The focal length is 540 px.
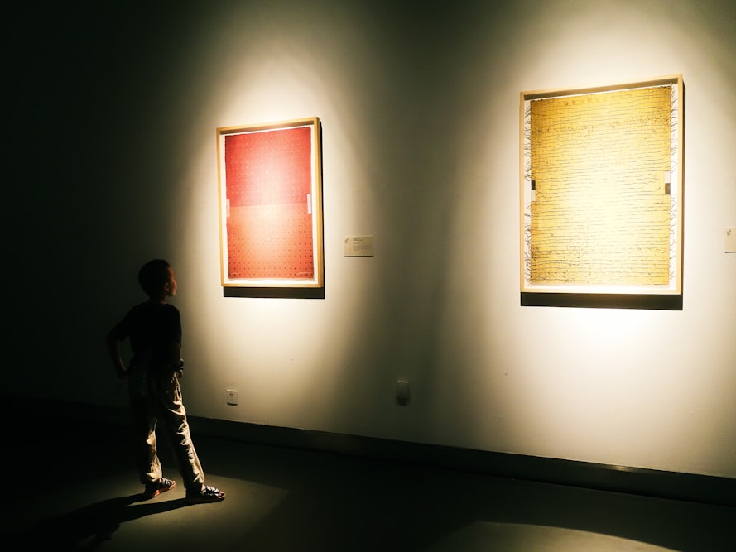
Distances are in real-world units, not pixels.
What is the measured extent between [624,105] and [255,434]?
2738 millimetres

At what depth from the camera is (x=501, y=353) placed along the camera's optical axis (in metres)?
2.82

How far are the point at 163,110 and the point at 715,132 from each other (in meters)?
3.10

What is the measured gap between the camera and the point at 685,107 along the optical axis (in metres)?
2.49

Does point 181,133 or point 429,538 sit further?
point 181,133

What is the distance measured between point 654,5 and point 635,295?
134cm

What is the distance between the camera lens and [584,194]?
2.61m

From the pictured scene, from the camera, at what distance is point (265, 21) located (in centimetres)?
322

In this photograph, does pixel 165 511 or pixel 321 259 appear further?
pixel 321 259

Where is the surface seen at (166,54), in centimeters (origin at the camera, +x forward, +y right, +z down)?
(347, -130, -144)

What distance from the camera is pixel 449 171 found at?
9.41 ft

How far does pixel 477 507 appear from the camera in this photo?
2495 millimetres

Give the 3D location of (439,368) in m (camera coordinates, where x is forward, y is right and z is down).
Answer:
(2.94, 0.38, 0.50)

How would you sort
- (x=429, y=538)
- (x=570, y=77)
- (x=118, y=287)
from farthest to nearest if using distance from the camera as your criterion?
(x=118, y=287) → (x=570, y=77) → (x=429, y=538)

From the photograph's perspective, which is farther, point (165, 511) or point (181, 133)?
point (181, 133)

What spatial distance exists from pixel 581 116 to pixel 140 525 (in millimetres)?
2759

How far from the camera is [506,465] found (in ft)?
9.29

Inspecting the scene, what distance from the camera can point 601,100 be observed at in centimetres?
258

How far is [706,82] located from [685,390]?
1395 millimetres

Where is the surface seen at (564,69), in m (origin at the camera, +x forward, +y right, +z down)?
(2.66, 0.95, -1.01)

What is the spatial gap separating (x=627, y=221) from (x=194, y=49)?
2728 mm

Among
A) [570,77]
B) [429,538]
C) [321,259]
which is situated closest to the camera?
[429,538]

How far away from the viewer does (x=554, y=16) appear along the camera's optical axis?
2.66 meters
